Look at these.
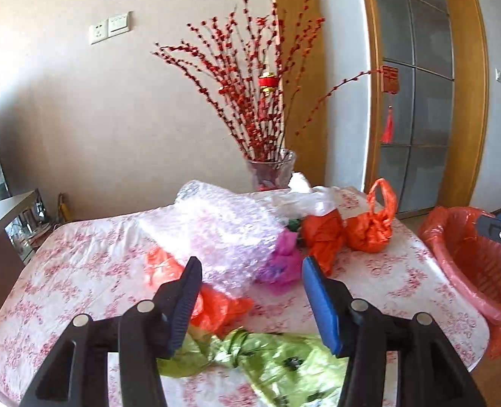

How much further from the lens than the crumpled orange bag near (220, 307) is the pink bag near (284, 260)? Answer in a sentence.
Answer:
The pink bag near (284, 260) is more remote from the camera than the crumpled orange bag near (220, 307) by 3.5 cm.
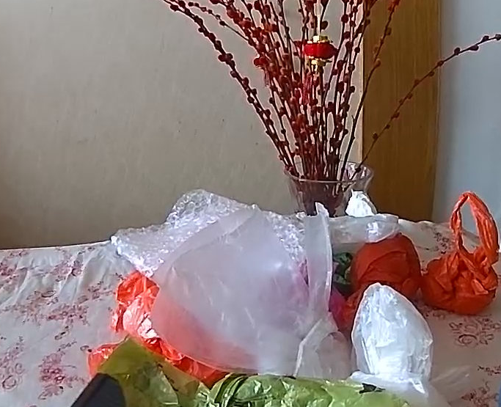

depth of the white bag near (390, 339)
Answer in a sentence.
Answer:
The distance between the lens and the white bag near (390, 339) is 22.4 cm.
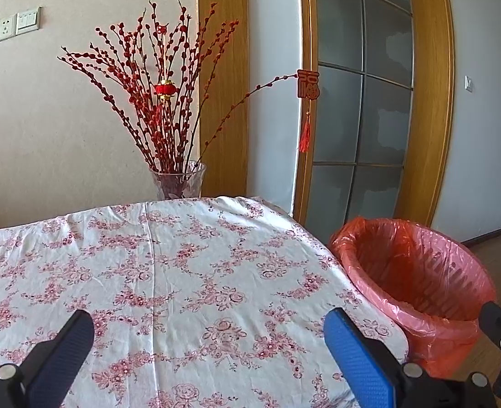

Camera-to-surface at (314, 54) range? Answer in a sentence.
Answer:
From where the picture was taken, the surface at (314, 54) is about 87.7 cm away.
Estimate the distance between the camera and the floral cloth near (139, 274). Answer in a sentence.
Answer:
In camera coordinates, the floral cloth near (139, 274) has a depth of 31.2 cm.
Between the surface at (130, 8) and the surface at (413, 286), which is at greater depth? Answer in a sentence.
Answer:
Between the surface at (413, 286) and the surface at (130, 8), the one that lies farther from the camera is the surface at (130, 8).
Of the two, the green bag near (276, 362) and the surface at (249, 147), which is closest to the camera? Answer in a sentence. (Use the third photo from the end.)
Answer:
The green bag near (276, 362) and the surface at (249, 147) differ in depth, and the closer of them is the green bag near (276, 362).
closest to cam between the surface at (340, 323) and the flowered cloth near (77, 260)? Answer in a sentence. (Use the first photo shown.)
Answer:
Checking the surface at (340, 323) against the flowered cloth near (77, 260), the one with less depth is the surface at (340, 323).
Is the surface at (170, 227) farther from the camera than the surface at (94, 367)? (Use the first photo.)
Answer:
yes
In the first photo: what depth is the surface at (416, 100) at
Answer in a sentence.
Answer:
As far as I can tell, the surface at (416, 100) is 103.1 cm from the camera.
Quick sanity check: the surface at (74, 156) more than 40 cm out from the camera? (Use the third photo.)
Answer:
yes
